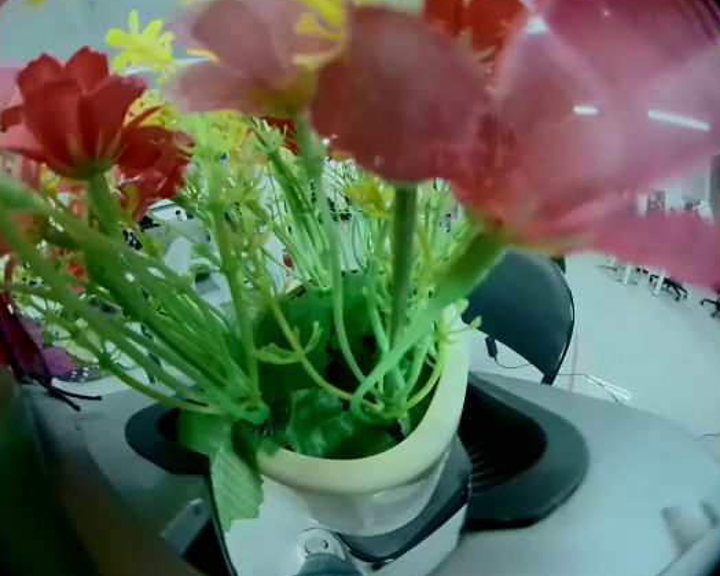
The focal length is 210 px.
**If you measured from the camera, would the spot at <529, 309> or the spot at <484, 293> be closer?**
spot at <529, 309>

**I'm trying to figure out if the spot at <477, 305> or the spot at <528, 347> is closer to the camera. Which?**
spot at <528, 347>

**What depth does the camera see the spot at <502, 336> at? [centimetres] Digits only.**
34.2

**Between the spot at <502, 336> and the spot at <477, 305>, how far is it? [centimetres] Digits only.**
7.3

